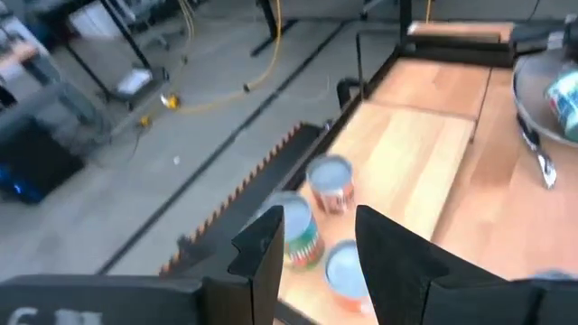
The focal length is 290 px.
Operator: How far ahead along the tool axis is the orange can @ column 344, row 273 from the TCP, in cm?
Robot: Something like 15.7 centimetres.
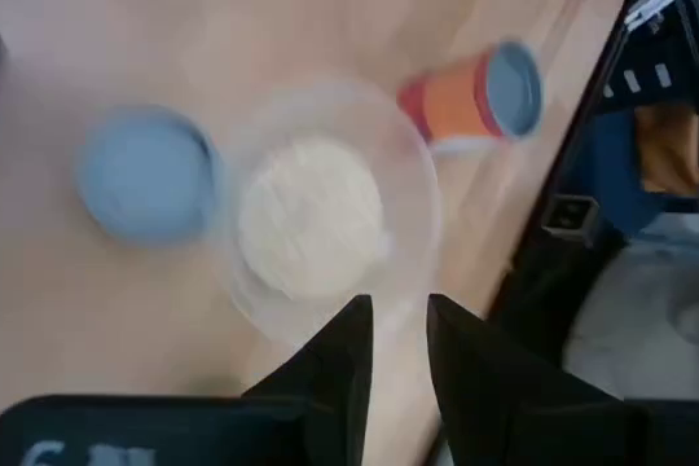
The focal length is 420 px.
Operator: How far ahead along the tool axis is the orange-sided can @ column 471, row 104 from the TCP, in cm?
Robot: Something like 19.0 centimetres.
